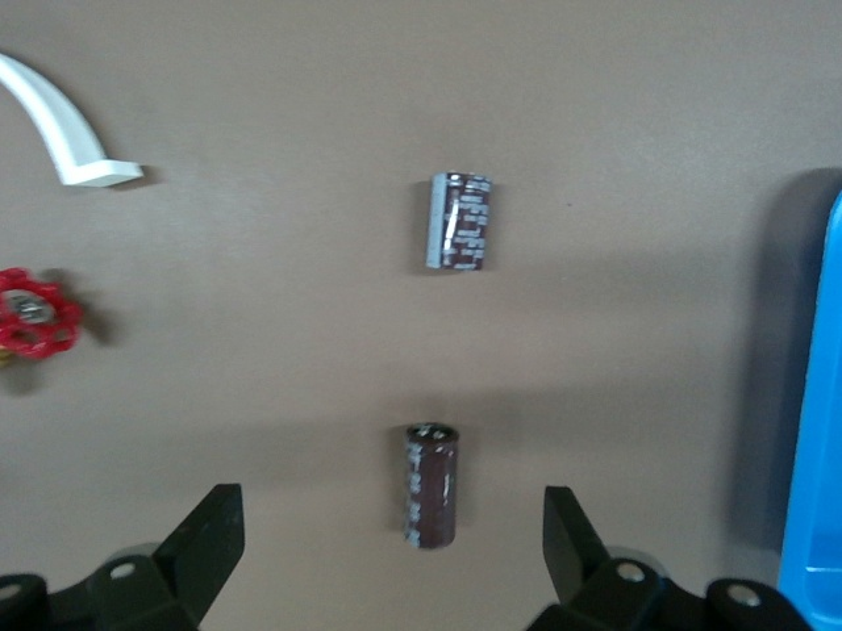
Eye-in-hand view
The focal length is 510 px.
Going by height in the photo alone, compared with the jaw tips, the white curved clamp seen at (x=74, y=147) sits higher.
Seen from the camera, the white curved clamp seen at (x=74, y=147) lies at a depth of 24.8 centimetres.
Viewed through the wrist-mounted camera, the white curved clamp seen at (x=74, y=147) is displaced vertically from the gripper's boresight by 13.9 centimetres up.
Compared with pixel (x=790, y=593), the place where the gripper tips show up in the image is higher.
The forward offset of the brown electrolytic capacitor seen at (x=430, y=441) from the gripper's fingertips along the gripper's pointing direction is 10.2 centimetres.
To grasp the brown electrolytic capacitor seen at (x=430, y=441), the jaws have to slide right.
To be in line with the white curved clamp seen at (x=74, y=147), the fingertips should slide 16.2 centimetres to the left.
